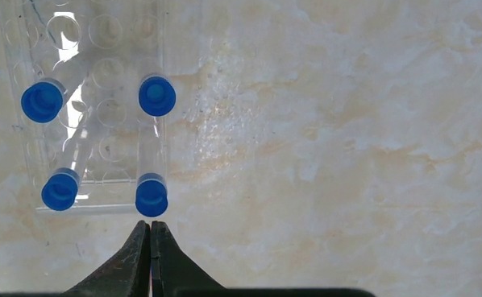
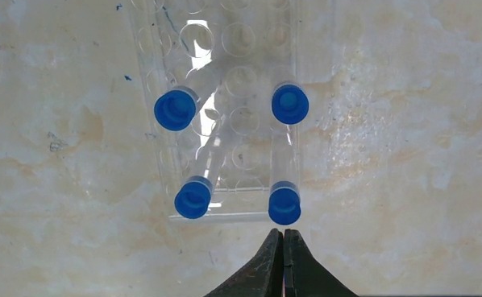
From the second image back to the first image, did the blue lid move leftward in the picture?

yes

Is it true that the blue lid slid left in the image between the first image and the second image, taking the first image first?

no

